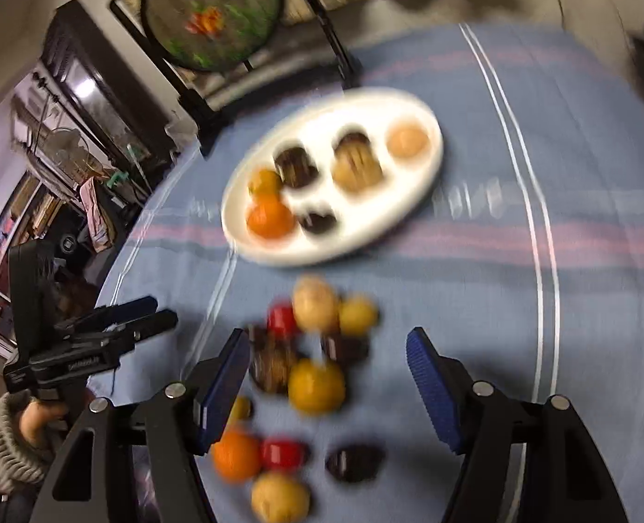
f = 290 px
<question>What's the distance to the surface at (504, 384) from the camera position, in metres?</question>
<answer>0.138 metres.</answer>
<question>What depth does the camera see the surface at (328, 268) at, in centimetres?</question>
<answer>25.0 centimetres.</answer>
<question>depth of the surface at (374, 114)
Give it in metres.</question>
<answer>0.316 metres.</answer>
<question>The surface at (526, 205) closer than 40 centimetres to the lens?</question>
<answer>Yes.</answer>
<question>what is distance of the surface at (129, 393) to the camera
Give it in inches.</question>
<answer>11.3 inches.</answer>
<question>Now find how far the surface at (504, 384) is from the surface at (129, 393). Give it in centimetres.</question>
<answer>41.2 centimetres.</answer>
